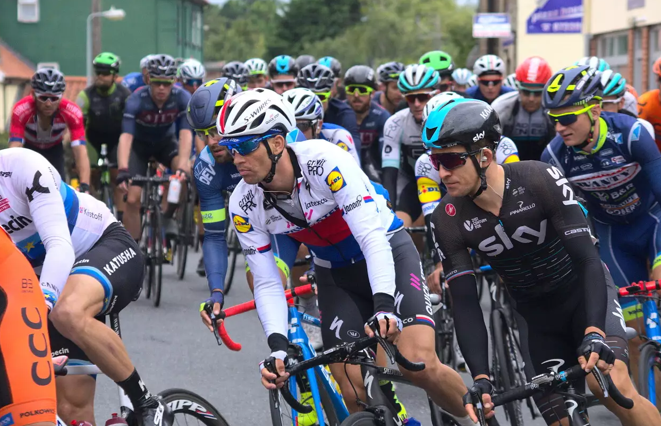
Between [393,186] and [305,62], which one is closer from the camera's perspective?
[393,186]

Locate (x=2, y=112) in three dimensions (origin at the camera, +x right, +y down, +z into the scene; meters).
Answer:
(-18.14, -5.54, 61.05)

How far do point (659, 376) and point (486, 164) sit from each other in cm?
169

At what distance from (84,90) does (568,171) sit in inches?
340

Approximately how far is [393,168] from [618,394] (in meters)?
5.18

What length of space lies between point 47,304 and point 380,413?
1.43 meters

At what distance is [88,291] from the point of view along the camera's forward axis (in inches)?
195

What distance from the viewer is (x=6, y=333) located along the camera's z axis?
3.79 metres

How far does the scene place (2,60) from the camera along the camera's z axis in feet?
210

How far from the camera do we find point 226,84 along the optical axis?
22.2 ft

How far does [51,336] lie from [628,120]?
363 centimetres

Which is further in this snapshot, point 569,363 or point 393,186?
point 393,186

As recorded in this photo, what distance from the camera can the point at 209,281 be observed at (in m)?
6.04

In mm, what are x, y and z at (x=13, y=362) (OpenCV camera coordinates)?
(-1081, 510, 3764)

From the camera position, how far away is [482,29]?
74.1 ft

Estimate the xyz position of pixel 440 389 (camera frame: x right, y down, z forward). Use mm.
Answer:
(505, 807, 5036)

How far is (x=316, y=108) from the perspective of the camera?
718 cm

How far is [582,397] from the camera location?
445cm

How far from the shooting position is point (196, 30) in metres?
74.1

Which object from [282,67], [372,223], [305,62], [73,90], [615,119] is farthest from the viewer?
[73,90]

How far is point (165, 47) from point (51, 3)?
7.55 metres

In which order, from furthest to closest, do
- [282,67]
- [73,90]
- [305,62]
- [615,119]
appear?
[73,90] > [305,62] > [282,67] > [615,119]

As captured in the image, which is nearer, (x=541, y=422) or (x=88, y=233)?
(x=88, y=233)
